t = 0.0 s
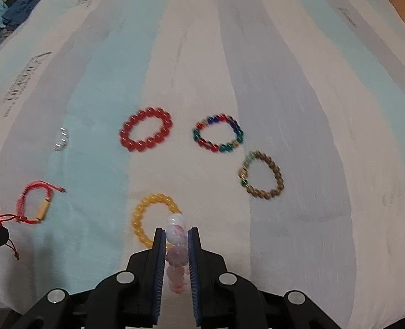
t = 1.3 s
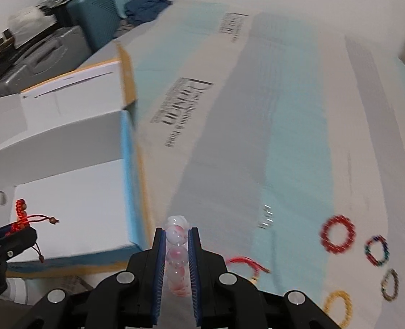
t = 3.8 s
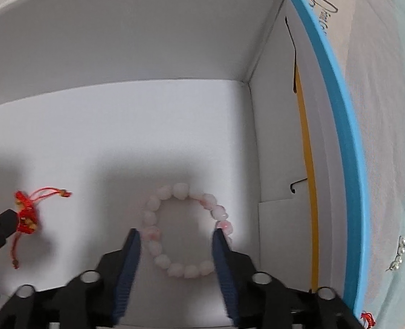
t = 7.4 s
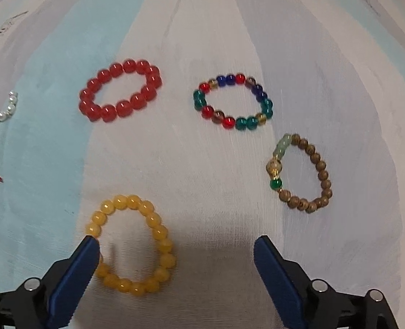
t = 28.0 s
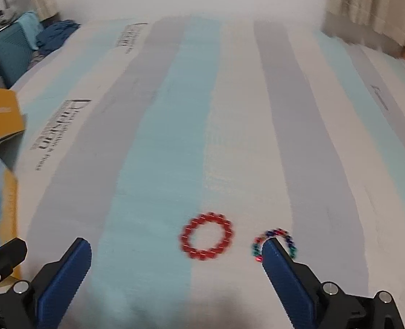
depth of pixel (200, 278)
About 10.6 inches.
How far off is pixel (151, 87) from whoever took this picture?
About 22.4 inches.
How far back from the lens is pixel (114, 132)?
About 17.8 inches.
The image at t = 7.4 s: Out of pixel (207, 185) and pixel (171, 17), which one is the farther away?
Pixel (171, 17).
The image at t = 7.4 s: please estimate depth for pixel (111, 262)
About 5.1 inches.
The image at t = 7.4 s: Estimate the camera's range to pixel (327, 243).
About 5.6 inches.
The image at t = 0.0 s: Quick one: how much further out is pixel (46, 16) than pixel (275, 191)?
About 15.1 inches.
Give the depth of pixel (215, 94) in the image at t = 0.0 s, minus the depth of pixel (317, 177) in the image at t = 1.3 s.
-2.6 inches.
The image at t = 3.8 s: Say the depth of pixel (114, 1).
About 4.1 inches.
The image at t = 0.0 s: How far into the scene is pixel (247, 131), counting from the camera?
About 11.9 inches.
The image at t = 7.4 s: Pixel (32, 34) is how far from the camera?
About 9.9 inches.
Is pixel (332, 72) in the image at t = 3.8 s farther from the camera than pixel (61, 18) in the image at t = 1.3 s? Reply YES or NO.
NO.
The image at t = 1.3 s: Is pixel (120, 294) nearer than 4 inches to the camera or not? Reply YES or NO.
YES.
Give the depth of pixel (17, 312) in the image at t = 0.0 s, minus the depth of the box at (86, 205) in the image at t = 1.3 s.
-7.2 inches.
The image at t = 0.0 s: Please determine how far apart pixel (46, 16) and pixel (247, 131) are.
About 40.1 inches.
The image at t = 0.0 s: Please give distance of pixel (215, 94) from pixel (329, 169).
About 8.0 inches.
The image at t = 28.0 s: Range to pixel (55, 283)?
About 2.5 inches.
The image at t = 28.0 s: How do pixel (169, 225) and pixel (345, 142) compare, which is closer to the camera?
Pixel (169, 225).
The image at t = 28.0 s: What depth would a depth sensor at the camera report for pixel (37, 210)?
About 12.4 inches.
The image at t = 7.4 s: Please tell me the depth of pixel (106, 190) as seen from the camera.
About 5.9 inches.
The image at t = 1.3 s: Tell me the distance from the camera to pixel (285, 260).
About 12.3 inches.
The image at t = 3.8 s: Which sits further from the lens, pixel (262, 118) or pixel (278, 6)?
Pixel (262, 118).
